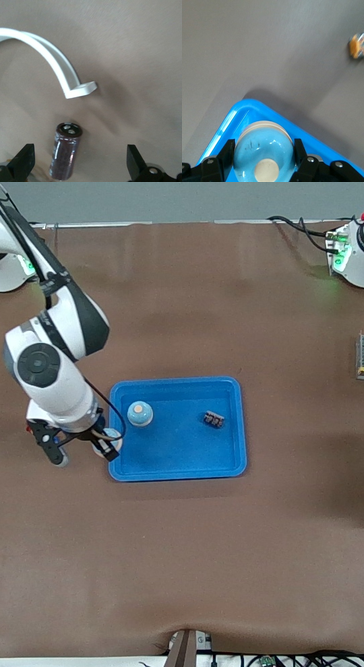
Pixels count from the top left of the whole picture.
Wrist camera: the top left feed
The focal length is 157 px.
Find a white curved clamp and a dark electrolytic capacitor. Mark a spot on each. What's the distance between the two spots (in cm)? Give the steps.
White curved clamp: at (83, 88), depth ≈ 14.8 cm
Dark electrolytic capacitor: at (65, 150), depth ≈ 17.0 cm
Gap across the image ≈ 7.0 cm
Depth gap = 17.0 - 14.8 = 2.2 cm
Distance = √(gap across the image² + depth gap²) = √(7.0² + 2.2²) = 7.3 cm
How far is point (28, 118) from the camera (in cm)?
20.4
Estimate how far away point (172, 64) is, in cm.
14.5
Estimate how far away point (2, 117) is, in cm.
21.5
